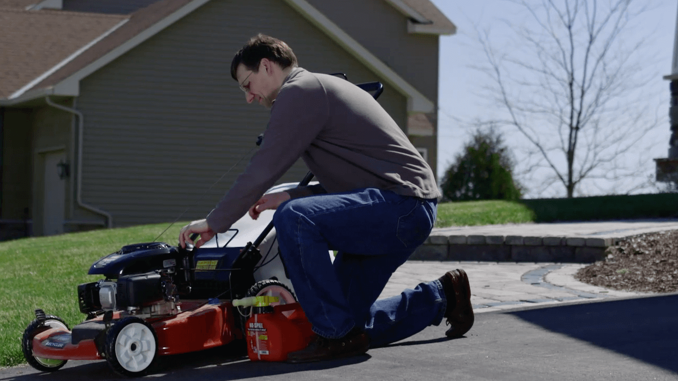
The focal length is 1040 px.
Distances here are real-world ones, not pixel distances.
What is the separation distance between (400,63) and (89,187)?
10.2 metres

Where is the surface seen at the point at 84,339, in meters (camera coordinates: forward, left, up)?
(4.82, 1.19, -0.70)

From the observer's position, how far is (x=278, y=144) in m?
4.90

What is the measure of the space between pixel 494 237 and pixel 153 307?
6271mm

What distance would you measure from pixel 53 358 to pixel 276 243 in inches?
50.1

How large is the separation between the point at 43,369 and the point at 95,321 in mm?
483

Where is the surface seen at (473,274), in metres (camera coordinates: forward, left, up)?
(9.28, -1.19, -0.74)

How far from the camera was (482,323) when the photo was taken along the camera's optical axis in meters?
6.17

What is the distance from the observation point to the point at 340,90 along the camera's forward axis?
16.5ft

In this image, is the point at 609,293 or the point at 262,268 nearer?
the point at 262,268

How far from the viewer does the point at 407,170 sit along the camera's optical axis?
5.05m

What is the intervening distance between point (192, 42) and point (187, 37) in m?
0.15

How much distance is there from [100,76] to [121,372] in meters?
15.9

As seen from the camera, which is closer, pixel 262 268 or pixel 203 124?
pixel 262 268

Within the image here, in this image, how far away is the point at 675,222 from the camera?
1143 centimetres

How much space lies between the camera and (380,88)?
5.69 m

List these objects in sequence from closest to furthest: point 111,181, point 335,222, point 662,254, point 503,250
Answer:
1. point 335,222
2. point 662,254
3. point 503,250
4. point 111,181

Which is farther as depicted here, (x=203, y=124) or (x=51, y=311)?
(x=203, y=124)

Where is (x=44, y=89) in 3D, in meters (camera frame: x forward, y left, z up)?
(19.44, 5.57, 1.91)

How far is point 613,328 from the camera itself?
5.62m

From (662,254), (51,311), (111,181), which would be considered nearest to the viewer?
(51,311)

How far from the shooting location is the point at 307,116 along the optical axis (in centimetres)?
491

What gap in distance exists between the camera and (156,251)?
16.9 ft
